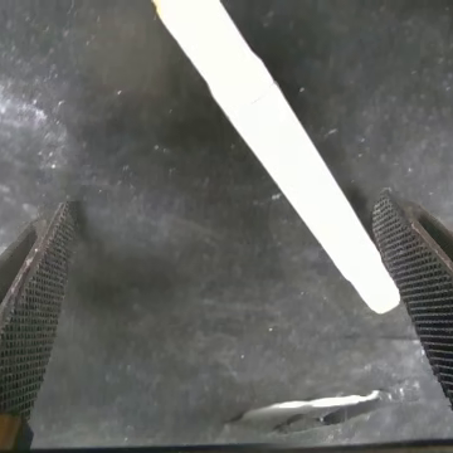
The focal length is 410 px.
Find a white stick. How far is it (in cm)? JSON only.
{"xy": [244, 89], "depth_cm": 12.1}
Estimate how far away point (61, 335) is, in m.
0.16
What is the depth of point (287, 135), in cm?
13.2
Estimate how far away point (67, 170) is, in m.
0.13
